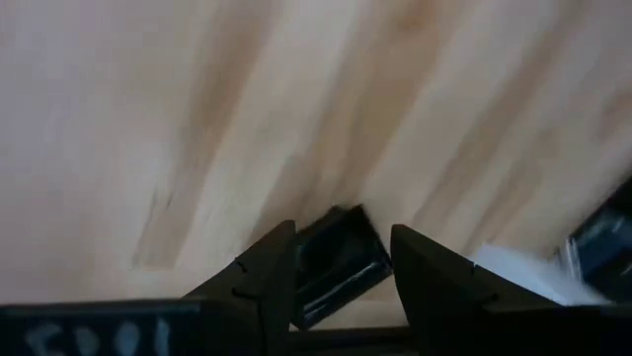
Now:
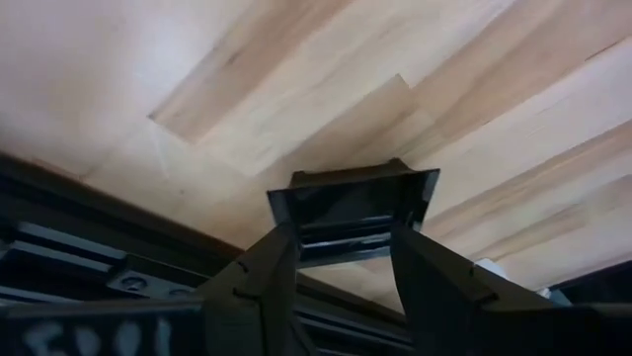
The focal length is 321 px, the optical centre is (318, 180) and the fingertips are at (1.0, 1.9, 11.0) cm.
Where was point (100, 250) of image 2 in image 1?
out of view
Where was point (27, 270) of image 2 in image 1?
out of view
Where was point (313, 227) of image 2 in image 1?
[306, 289]
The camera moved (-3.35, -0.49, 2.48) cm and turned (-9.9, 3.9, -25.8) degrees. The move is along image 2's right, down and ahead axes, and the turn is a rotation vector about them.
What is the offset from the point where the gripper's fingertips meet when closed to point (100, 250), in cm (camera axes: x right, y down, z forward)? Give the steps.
In image 1: out of view, so can't triangulate
Estimated depth ≈ 11.9 cm
Right of the camera = (x − centre x) × depth ÷ focal length = (100 − 318) × 11.9 ÷ 321 = -8.1 cm
Down from the camera = (y − centre y) × depth ÷ focal length = (250 − 180) × 11.9 ÷ 321 = 2.6 cm
From the fingertips = (right, down, depth) − fingertips = (-8.1, 2.6, 11.9) − (1.0, 1.9, 11.0) = (-9.1, 0.7, 0.9) cm
Between the fingers? no
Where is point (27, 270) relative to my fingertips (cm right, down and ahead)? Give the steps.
In image 1: out of view, so can't triangulate
Estimated depth ≈ 12.4 cm
Right of the camera ≈ -11.4 cm
Down from the camera ≈ 3.5 cm
From the fingertips = (right, down, depth) − fingertips = (-11.4, 3.5, 12.4) − (1.0, 1.9, 11.0) = (-12.4, 1.6, 1.4) cm
Between the fingers? no
